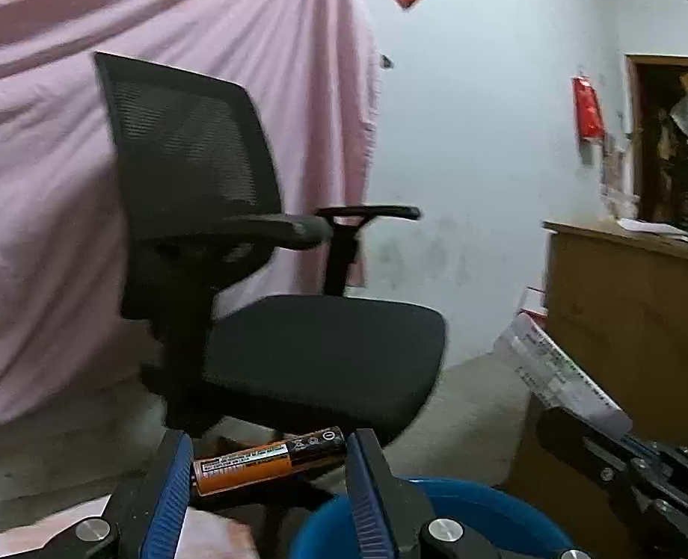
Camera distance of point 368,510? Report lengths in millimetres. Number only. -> 90
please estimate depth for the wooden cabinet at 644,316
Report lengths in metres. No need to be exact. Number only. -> 0.64
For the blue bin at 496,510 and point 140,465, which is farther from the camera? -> point 140,465
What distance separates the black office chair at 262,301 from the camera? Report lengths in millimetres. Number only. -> 945
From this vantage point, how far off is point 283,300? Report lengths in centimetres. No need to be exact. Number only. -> 95
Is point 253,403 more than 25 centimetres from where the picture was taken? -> yes
